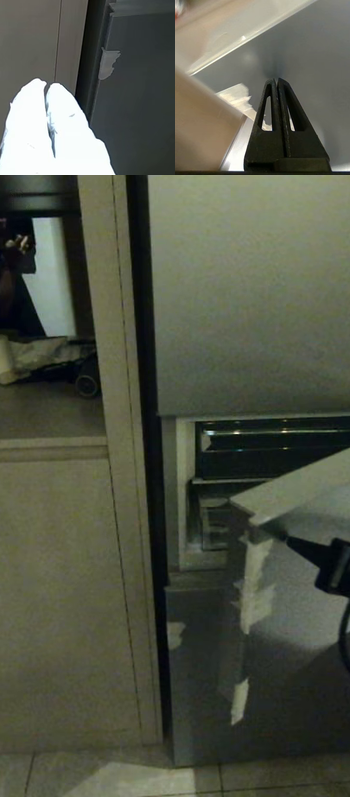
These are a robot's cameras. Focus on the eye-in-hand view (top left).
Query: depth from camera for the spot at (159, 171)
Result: 141.6 cm.
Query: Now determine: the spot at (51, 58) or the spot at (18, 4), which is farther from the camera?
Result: The spot at (51, 58).
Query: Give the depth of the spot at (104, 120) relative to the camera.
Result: 109.6 cm.
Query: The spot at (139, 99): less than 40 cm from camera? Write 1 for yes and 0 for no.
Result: 0
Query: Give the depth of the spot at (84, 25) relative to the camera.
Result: 94.5 cm.
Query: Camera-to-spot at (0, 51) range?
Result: 91.9 cm.
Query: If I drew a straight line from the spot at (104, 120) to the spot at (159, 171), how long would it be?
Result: 45.7 cm.
